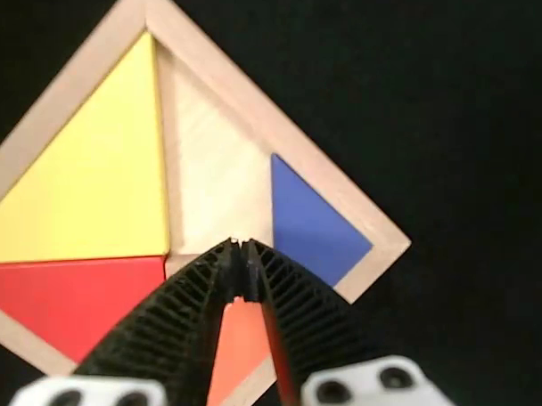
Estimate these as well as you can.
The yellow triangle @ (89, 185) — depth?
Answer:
about 13 cm
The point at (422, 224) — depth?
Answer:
about 15 cm
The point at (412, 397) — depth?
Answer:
about 7 cm
